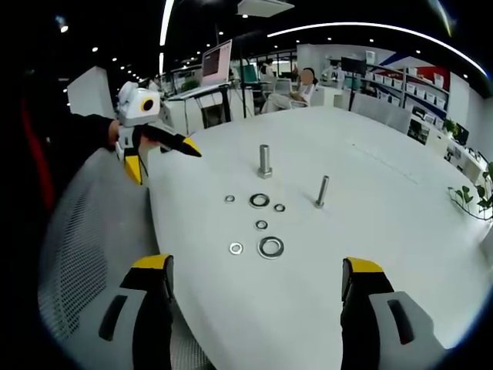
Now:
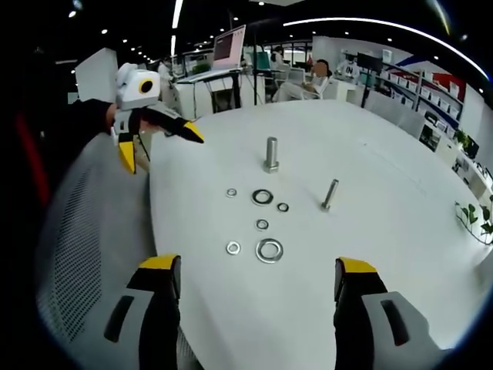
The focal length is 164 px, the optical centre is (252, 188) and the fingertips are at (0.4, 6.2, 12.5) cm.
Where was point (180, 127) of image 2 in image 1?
[180, 143]
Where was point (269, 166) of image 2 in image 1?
[263, 172]
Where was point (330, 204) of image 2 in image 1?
[323, 201]
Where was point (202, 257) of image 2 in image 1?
[206, 258]
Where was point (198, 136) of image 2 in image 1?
[196, 150]
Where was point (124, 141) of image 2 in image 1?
[130, 155]
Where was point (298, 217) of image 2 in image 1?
[295, 216]
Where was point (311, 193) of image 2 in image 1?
[305, 192]
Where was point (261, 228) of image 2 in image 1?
[261, 228]
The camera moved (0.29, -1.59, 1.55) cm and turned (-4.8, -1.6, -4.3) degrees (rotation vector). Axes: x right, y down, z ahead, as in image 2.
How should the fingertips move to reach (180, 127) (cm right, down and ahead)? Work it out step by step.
In image 1: (180, 143)
Lens distortion: too large to triangulate
Depth ~ 25.0 cm
Right of the camera ~ -12.4 cm
Down from the camera ~ -10.5 cm
From the fingertips = (right, down, depth) - fingertips = (-12.4, -10.5, 25.0) - (0.4, 6.2, 12.5) = (-12.8, -16.7, 12.5) cm
If I closed now, would that point be between the fingertips? no
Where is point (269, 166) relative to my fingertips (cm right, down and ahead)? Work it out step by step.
In image 1: (263, 172)
Lens distortion: small
Corrected for the turn = (263, 172) rotated by (4.8, 1.6, 4.3) degrees = (269, 159)
Shift in y = 159 - 166 = -7 px, too small to triangulate
Depth ~ 30.6 cm
Right of the camera = (x - centre x) * depth / focal length = (269 - 252) * 30.6 / 164 = 3.2 cm
Down from the camera = (y - centre y) * depth / focal length = (166 - 188) * 30.6 / 164 = -4.1 cm
From the fingertips = (right, down, depth) - fingertips = (3.2, -4.1, 30.6) - (0.4, 6.2, 12.5) = (2.8, -10.3, 18.1) cm
If I closed now, would that point be between the fingertips? no
